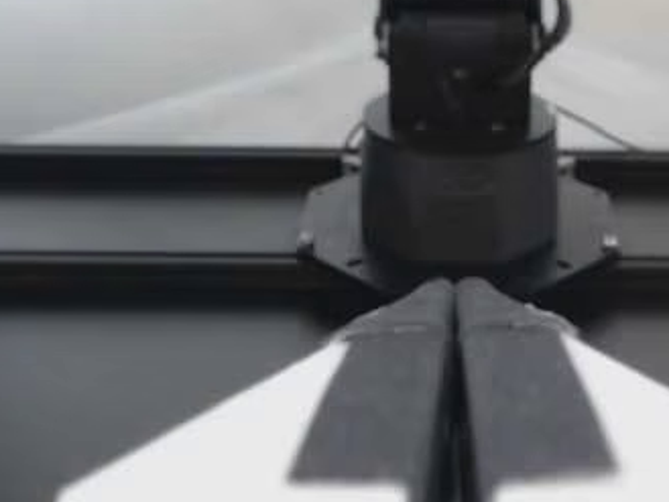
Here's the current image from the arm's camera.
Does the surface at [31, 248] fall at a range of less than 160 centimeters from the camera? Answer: Yep
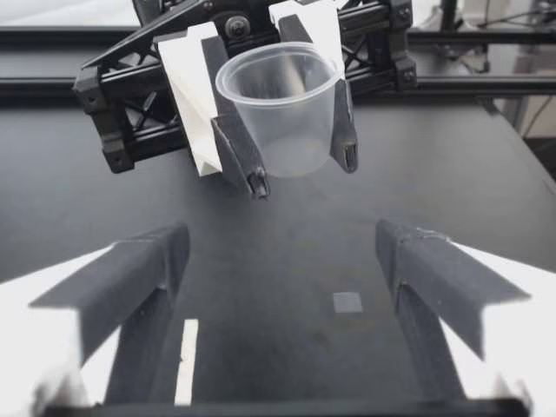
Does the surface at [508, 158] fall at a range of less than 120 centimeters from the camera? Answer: Yep
